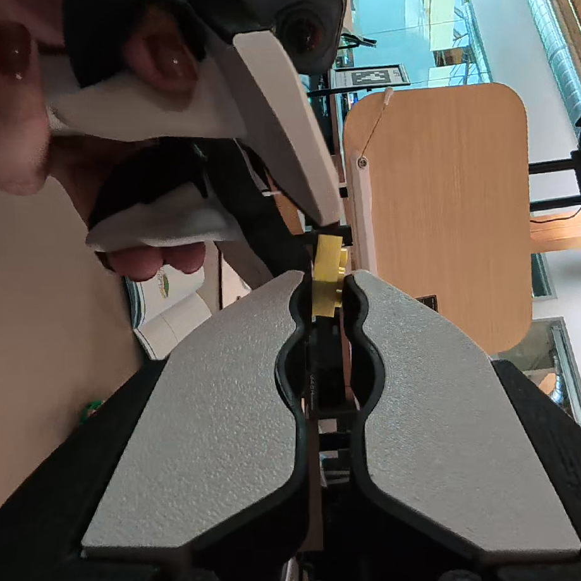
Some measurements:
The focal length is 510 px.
Query: the depth at point x=377, y=442? (in cm)
Result: 7.7
Query: the depth at point x=72, y=542? (in cm)
Result: 6.6
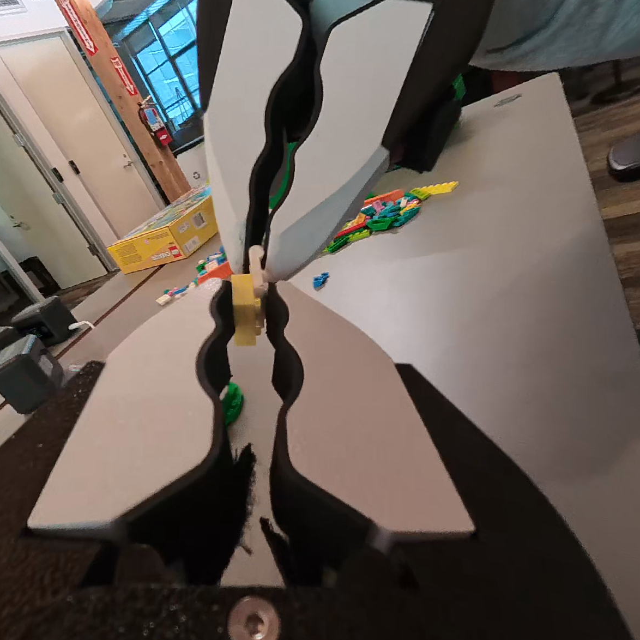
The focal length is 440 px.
Query: the depth at point x=234, y=388? (in cm)
Result: 30.2
Query: the depth at point x=46, y=133? (in cm)
Result: 404.7
